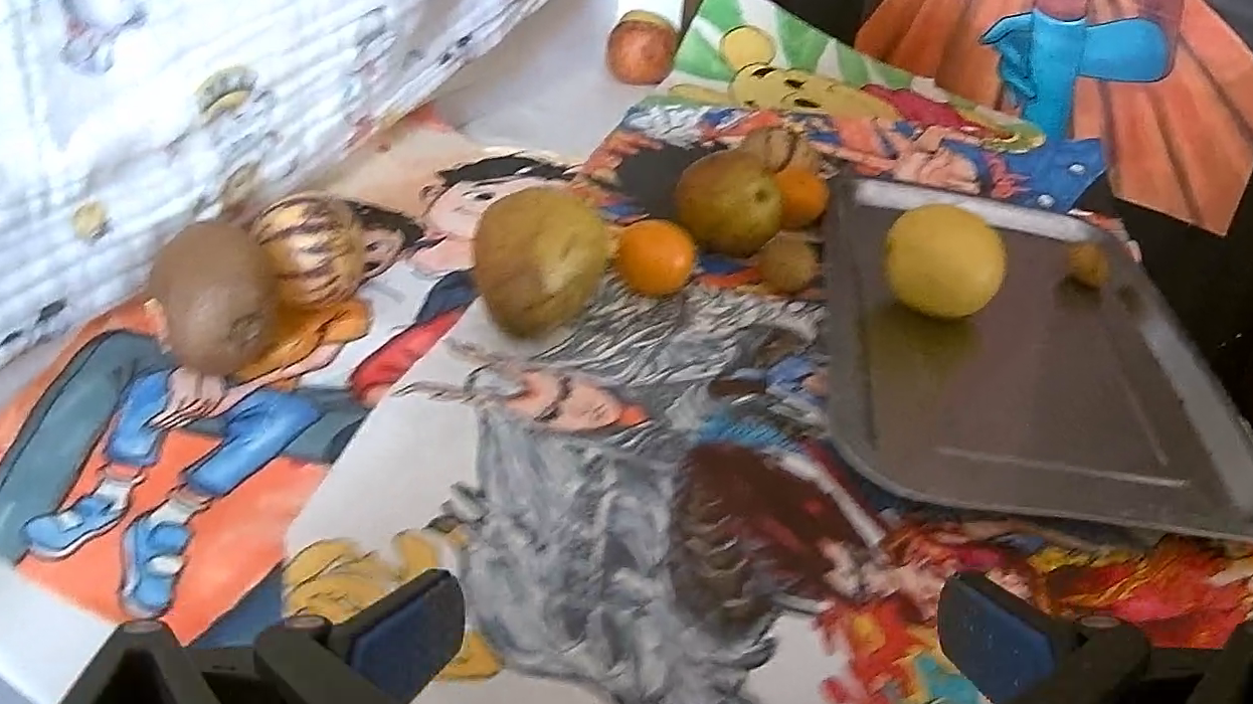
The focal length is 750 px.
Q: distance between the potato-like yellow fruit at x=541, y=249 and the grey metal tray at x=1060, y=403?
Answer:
9.1 inches
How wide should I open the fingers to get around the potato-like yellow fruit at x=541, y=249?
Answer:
2.2 inches
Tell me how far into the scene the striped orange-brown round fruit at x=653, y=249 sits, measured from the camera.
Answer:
12.5 inches
